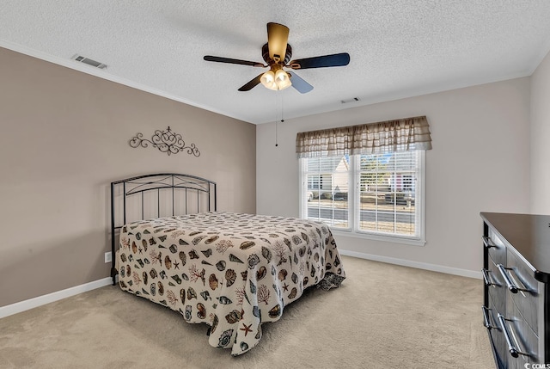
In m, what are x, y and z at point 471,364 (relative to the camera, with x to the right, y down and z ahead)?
(1.31, 1.20, 1.70)

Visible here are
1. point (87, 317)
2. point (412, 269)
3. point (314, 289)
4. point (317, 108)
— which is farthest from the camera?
point (317, 108)

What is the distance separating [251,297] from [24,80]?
296cm

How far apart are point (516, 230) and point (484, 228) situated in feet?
2.36

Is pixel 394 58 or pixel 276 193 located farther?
pixel 276 193

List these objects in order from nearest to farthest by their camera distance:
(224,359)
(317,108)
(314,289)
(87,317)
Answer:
(224,359), (87,317), (314,289), (317,108)

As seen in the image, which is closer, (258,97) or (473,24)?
(473,24)

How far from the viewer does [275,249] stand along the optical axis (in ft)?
7.06

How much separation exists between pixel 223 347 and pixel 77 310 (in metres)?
1.61

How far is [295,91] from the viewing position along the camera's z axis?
3.60 meters

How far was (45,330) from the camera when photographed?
210 centimetres

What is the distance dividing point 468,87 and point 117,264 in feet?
16.0

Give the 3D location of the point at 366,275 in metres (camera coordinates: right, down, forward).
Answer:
(1.20, 1.19, 3.33)

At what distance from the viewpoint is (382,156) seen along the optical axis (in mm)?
3934

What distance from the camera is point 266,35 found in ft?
7.34

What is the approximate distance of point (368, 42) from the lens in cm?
235

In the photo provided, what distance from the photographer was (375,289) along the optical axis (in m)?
2.90

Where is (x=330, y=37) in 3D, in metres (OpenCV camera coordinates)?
(0.49, -1.31, 2.26)

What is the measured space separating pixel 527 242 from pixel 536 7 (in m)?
1.97

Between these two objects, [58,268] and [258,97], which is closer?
[58,268]

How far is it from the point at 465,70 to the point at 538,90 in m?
0.71

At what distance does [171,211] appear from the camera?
12.4 feet

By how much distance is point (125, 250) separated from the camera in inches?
112
